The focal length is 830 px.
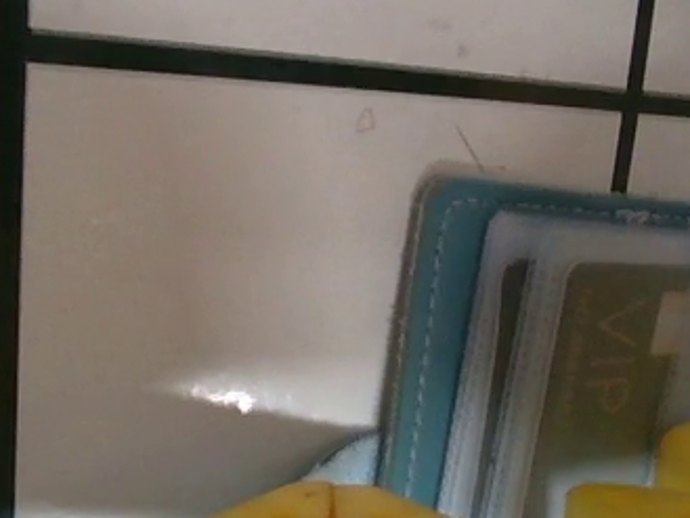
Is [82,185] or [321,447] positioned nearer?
[82,185]

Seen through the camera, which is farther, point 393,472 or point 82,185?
point 393,472

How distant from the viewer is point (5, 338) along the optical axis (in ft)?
0.327

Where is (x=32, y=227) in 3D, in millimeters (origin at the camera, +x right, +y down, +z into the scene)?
(-38, -4, 98)

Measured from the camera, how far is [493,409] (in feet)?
0.428

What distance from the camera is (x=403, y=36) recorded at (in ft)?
0.382

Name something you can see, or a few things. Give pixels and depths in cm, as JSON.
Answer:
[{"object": "VIP card", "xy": [609, 374], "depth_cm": 13.7}]

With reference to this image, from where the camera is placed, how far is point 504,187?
0.130 m

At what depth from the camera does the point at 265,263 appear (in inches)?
4.51

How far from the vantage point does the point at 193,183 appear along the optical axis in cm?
10.7

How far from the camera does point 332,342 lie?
0.403 ft

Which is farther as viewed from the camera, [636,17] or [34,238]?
[636,17]

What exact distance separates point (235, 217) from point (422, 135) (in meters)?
0.031

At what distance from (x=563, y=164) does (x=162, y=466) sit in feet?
0.256

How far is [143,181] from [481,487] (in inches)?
2.82

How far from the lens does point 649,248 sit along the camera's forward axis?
13.7 centimetres

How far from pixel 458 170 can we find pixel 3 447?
0.074m

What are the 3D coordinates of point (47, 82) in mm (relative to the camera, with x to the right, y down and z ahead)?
(-35, -21, 95)
